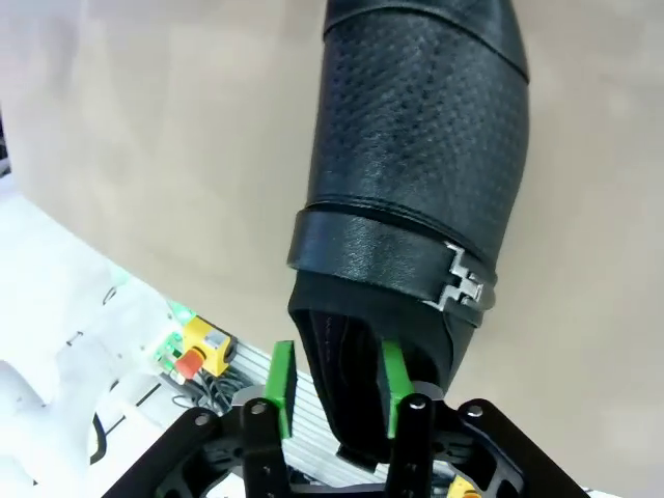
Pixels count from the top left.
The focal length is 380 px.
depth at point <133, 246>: 35.1 centimeters.
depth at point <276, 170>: 22.9 centimeters.
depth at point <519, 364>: 22.4 centimeters.
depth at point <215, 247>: 29.2 centimeters.
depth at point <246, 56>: 19.4 centimeters.
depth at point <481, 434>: 8.7 centimeters.
